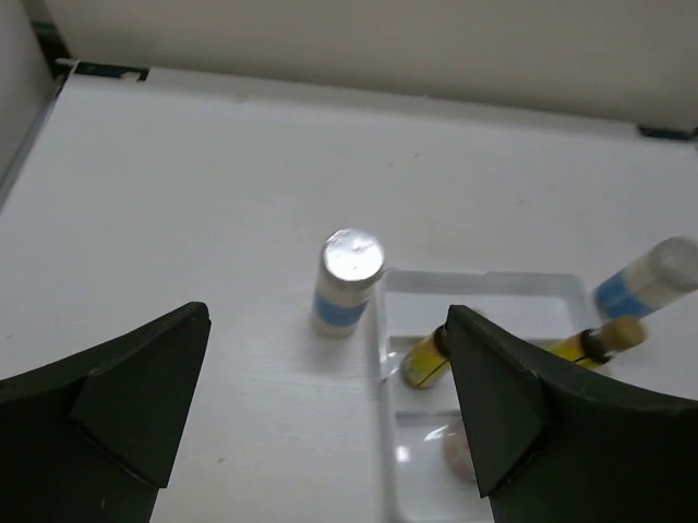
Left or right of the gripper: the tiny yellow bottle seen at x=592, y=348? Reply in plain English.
Looks like right.

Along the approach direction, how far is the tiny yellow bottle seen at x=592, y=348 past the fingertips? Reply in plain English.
Still 11.6cm.

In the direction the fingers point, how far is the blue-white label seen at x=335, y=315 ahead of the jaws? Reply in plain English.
Estimated 16.2cm.

